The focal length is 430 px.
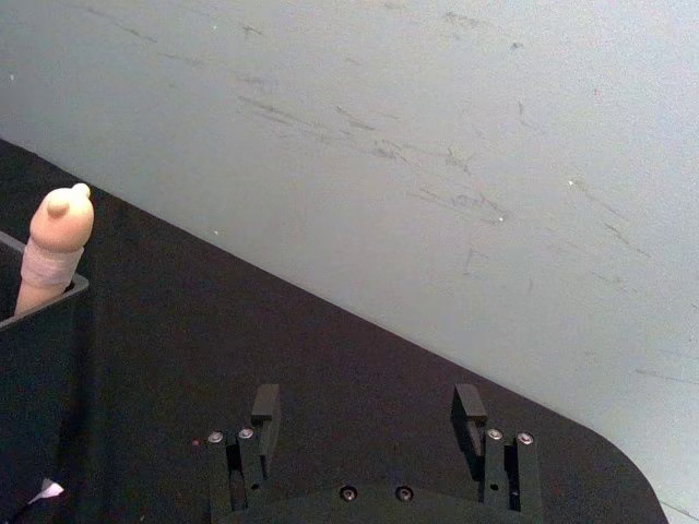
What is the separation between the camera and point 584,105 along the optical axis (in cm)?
33.6

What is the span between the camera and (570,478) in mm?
365

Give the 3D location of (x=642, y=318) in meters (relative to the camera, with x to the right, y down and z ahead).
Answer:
(0.265, 0.050, 0.382)

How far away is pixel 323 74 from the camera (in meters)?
0.384

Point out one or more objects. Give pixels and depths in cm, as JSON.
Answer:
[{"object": "spoon", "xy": [55, 247], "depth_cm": 14.0}]

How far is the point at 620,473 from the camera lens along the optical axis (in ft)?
1.279

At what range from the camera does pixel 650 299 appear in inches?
14.74

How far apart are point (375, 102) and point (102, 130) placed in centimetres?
30.9

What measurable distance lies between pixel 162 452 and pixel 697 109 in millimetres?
447

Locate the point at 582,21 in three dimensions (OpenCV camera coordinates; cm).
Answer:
(17.5, -18.0, 31.7)

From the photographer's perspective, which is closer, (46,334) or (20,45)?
(46,334)

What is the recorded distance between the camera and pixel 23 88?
48.1cm

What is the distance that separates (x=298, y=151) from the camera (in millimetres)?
416

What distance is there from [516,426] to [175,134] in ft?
1.446

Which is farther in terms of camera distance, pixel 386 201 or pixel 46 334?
pixel 386 201

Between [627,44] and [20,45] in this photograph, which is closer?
[627,44]

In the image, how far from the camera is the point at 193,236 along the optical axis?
1.509ft

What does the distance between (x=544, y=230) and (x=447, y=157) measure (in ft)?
0.353
